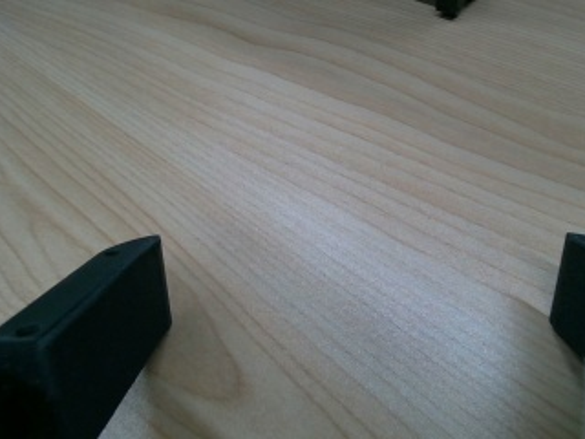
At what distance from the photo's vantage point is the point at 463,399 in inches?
4.55

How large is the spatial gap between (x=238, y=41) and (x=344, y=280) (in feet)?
0.57

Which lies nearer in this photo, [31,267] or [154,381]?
[154,381]

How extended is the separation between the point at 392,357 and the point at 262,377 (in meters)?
0.04

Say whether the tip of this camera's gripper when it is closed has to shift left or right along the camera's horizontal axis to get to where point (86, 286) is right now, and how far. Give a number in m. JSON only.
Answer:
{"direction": "left", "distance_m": 0.054}

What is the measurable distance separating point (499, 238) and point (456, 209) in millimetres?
20

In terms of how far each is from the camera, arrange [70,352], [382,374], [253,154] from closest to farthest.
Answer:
[70,352], [382,374], [253,154]

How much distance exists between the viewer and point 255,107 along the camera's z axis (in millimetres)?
205

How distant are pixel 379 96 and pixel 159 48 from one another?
0.14 metres

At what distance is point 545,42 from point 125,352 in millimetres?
273

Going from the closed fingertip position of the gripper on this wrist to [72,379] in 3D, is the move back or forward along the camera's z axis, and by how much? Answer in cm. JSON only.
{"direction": "back", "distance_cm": 4.6}

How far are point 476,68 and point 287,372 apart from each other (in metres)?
0.19

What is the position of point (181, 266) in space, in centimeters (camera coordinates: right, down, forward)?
(-4.1, 1.7, 15.1)

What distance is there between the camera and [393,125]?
191 mm

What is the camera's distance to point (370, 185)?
169mm

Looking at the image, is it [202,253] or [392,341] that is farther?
[202,253]

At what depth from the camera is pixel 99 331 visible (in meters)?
0.07

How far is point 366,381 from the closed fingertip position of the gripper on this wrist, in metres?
0.04

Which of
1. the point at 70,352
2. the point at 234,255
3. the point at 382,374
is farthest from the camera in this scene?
the point at 234,255

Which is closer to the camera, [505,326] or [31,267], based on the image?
[505,326]

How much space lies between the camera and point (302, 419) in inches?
4.58

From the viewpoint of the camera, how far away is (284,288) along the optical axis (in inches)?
5.61

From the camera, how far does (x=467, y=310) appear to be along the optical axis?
13.2 centimetres

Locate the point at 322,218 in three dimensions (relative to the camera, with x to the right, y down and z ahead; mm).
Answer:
(12, 0, 160)

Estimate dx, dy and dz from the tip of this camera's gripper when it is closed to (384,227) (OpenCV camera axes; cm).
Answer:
(2.0, -0.3, 4.4)

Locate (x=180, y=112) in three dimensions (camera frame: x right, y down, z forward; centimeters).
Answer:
(-5.6, -5.4, 20.6)

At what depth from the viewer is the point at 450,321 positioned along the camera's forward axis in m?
0.13
